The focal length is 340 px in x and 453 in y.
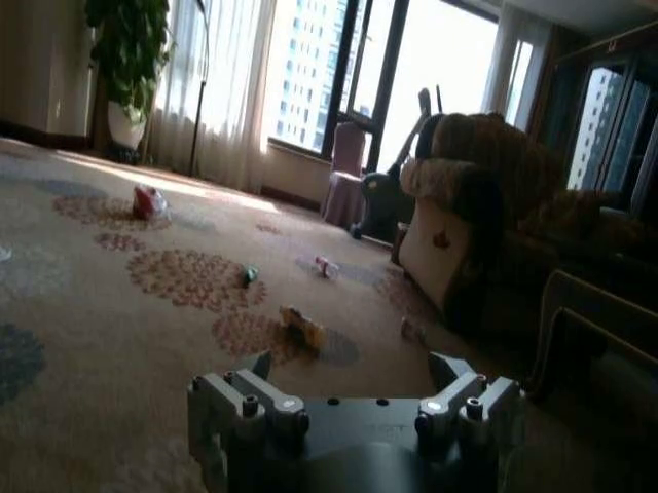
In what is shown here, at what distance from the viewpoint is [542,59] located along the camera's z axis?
389.7cm

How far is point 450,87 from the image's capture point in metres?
4.161

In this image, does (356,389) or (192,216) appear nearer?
(356,389)

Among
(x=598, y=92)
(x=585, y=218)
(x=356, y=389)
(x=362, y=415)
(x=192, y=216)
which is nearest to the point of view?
(x=362, y=415)

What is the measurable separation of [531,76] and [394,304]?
11.351 feet

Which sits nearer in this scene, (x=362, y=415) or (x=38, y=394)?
(x=362, y=415)

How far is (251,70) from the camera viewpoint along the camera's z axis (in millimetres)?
3727

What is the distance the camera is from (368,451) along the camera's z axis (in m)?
0.113

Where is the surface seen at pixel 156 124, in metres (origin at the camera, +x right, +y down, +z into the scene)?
(-1.962, -1.042, 3.709)

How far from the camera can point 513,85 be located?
404.9 cm

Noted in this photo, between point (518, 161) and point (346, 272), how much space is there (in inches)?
49.59

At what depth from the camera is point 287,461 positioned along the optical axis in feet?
0.372

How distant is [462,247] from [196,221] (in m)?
1.599

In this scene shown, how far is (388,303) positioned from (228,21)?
3.131 meters

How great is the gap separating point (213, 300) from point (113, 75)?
97.92 inches

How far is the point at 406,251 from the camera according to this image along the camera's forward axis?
2416 mm

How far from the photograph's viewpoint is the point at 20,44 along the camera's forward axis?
8.766 feet

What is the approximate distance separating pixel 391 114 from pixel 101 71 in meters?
3.124

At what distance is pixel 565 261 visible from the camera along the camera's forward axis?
4.082 feet

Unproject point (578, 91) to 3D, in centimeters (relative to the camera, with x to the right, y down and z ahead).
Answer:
(276.3, -133.0, 373.6)

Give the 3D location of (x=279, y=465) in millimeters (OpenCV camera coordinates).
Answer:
(-18, 55, 113)

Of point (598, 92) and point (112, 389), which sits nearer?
point (112, 389)

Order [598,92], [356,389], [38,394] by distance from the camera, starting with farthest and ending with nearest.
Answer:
[598,92], [356,389], [38,394]
